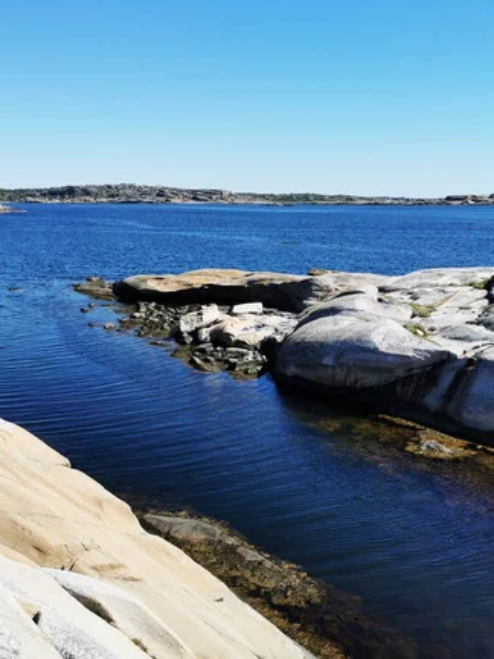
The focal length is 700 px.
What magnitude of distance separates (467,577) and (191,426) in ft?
36.1

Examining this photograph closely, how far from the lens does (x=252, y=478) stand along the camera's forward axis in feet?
63.9

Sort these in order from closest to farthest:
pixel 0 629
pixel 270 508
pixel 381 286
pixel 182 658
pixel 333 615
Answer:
pixel 0 629 → pixel 182 658 → pixel 333 615 → pixel 270 508 → pixel 381 286

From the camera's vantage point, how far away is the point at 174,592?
10.7 metres

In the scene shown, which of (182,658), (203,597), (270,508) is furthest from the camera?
(270,508)

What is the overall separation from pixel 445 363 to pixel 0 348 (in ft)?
67.9

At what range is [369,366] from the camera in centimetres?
2567

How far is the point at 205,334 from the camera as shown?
35637 mm

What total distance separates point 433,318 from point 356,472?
11499 mm

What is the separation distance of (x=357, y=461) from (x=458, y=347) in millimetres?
6703

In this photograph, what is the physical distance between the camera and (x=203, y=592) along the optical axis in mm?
11518

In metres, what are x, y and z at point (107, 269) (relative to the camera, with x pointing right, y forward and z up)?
(-13.86, 69.49, 5.97)

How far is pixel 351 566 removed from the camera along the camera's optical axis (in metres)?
15.0

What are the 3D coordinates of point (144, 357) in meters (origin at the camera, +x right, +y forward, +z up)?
(-4.84, 32.80, -1.33)

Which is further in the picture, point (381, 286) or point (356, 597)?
point (381, 286)

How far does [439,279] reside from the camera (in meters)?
38.4

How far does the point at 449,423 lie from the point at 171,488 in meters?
10.4

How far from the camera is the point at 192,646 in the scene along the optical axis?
9649 millimetres

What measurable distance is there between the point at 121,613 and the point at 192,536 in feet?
23.6

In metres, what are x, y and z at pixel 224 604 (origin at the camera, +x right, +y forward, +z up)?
(-0.36, 11.25, -4.46)

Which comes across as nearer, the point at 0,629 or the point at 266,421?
the point at 0,629

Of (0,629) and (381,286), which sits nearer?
(0,629)

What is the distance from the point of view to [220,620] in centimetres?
1064
